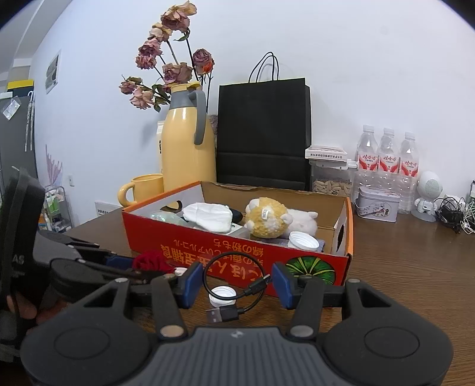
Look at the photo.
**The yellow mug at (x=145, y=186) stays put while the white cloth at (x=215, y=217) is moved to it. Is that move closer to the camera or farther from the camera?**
farther

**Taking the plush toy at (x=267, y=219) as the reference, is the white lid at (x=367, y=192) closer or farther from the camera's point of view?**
farther

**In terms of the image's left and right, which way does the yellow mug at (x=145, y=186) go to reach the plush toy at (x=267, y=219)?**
right

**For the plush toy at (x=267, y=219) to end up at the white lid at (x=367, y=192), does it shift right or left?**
right

